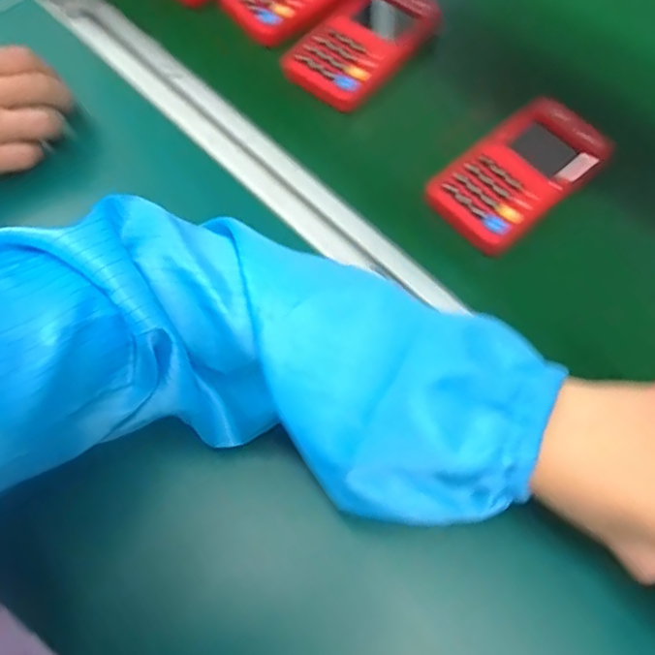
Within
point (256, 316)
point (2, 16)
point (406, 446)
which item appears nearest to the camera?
point (406, 446)

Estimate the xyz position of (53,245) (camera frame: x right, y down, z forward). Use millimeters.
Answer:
(-117, -35, 256)

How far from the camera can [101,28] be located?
1.721 ft

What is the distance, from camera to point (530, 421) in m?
0.25

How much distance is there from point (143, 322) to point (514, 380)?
0.16 meters

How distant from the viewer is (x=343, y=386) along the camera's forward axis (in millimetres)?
262

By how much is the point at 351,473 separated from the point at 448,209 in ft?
0.79

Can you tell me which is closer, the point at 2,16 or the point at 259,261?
the point at 259,261

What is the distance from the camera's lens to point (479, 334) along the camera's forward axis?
0.26 meters

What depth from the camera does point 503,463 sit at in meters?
0.25

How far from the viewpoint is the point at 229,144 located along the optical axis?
0.48m

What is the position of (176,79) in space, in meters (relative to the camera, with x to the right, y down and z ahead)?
(-0.125, -0.206, 0.497)

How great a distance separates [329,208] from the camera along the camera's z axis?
456mm

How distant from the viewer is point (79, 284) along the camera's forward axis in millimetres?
262

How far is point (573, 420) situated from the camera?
25.6cm

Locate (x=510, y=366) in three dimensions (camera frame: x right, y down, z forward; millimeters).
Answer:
(77, 17, 252)

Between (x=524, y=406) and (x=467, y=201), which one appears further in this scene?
(x=467, y=201)

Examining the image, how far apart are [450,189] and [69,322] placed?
288mm

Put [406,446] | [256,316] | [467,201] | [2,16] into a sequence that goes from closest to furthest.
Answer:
[406,446]
[256,316]
[467,201]
[2,16]

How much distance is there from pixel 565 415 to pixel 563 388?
12 millimetres

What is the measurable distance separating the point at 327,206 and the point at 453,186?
3.75 inches

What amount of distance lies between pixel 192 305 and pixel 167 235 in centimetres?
3.7

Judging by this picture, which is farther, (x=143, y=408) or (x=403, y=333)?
(x=143, y=408)
